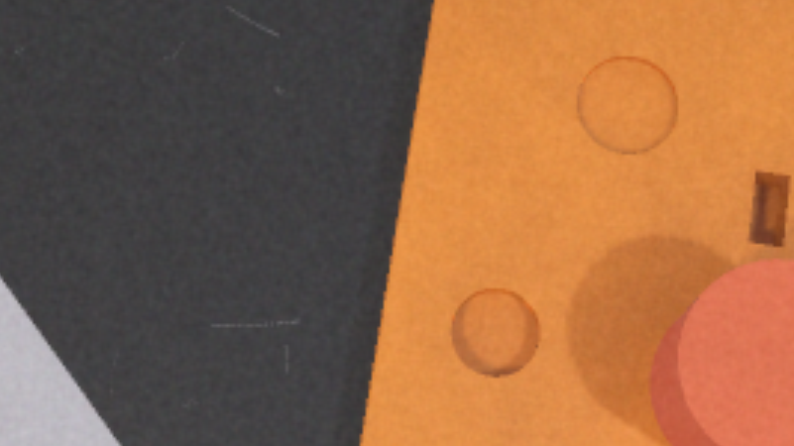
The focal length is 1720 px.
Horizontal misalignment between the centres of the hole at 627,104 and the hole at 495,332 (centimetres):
6
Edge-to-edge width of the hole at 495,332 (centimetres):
2
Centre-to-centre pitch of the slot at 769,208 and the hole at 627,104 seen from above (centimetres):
4
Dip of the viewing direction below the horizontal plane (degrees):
79
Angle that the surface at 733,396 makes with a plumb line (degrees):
90
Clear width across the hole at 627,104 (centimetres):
2
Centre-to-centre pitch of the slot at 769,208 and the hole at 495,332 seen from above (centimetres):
7
